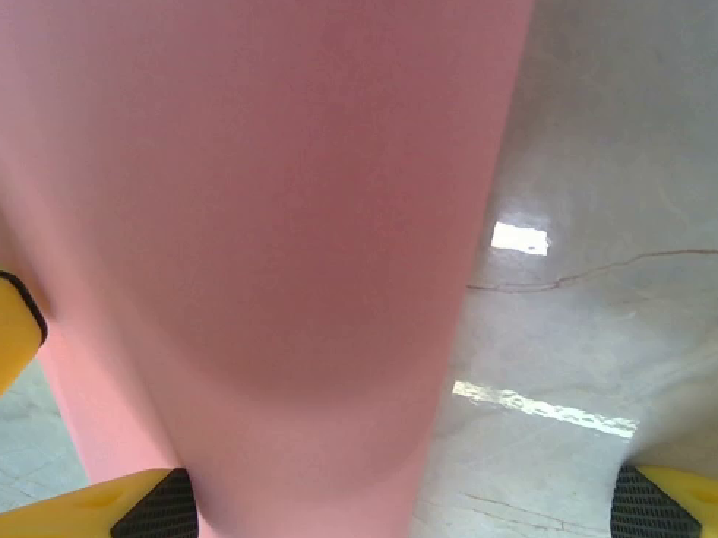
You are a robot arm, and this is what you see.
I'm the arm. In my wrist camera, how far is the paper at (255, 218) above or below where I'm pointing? up: 4.5 centimeters
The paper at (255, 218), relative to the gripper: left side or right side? left
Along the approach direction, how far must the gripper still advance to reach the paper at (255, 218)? 0.8 centimeters
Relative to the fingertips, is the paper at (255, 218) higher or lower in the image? higher
